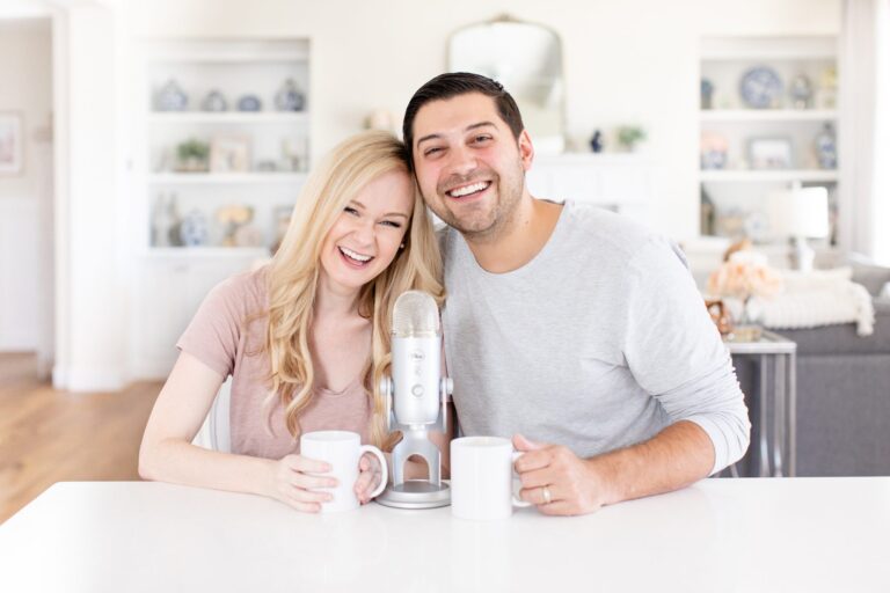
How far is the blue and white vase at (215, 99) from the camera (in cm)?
719.1
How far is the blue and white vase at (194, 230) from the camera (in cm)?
710.2
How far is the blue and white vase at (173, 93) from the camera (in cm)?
717.6
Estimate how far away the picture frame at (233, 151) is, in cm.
727.7
